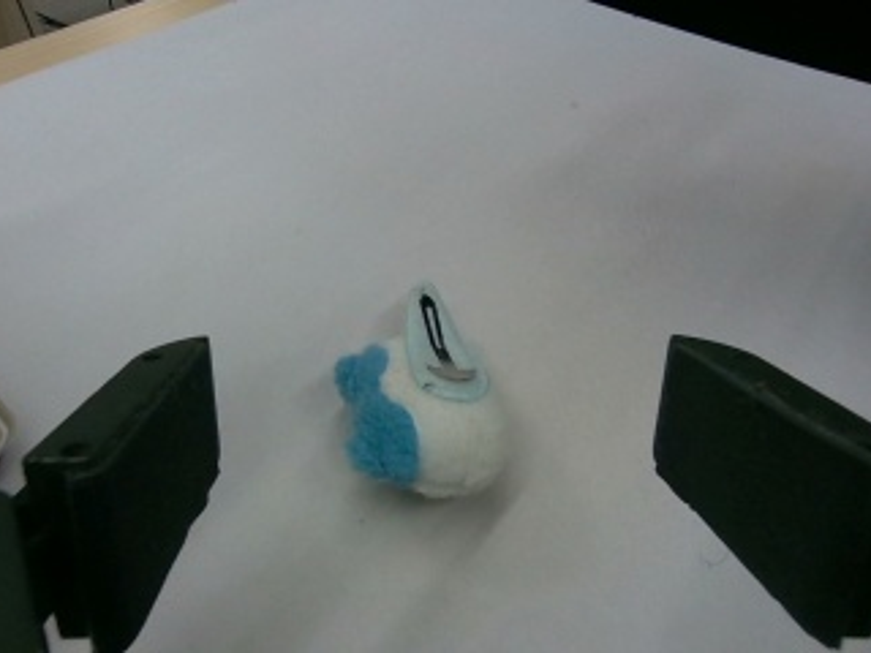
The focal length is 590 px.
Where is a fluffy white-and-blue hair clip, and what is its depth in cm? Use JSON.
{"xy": [425, 439], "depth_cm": 18.8}
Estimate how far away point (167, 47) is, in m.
0.420
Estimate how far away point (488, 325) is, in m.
0.261
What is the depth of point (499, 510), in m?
0.207
